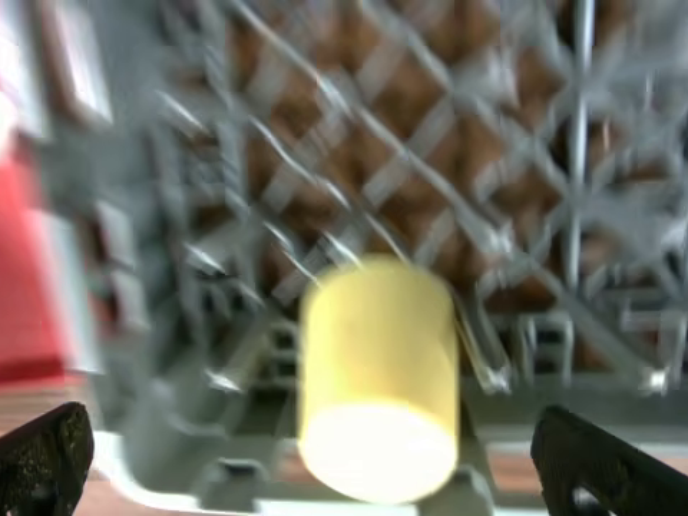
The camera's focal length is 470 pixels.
The point at (19, 476) has a depth from the camera of 69mm.
Depth-wise, of the point at (328, 98) and the point at (53, 341), the nearer is the point at (328, 98).
A string stretched from the point at (328, 98) to the point at (78, 476) would measure 196mm.
Depth-wise, of the point at (407, 412) and the point at (78, 476), the nearer is the point at (78, 476).
In the real scene, the point at (19, 476) and the point at (32, 234) are separated by 253mm, point to point.
The range from the camera to the point at (42, 168) is 163mm.
The distance from the camera to the point at (32, 234) is 273mm.
